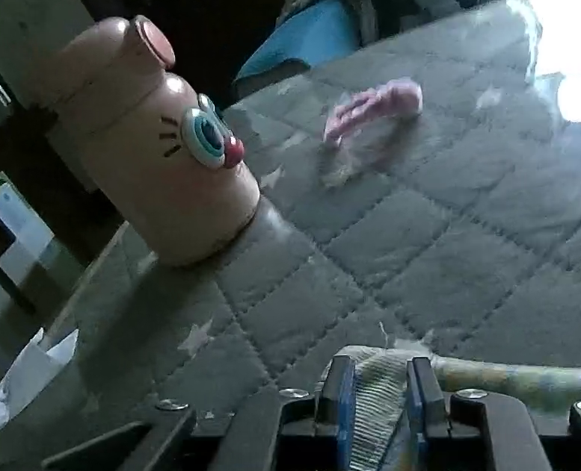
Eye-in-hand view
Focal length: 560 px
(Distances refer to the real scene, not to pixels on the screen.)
Determine the distance from point (x=402, y=243) to point (x=528, y=169). Tell me briefly.
Answer: About 6.8cm, straight-line.
Let me check the distance from point (x=465, y=352) to point (x=455, y=377). Tell me briefly.
Answer: Approximately 1.4cm.
Depth of point (x=396, y=192) from the viewer? Tell me briefly.
Answer: Around 28.3cm.
Looking at this photo, would you say point (x=465, y=352) is nearer to the camera than point (x=402, y=243)? True or false?
Answer: true
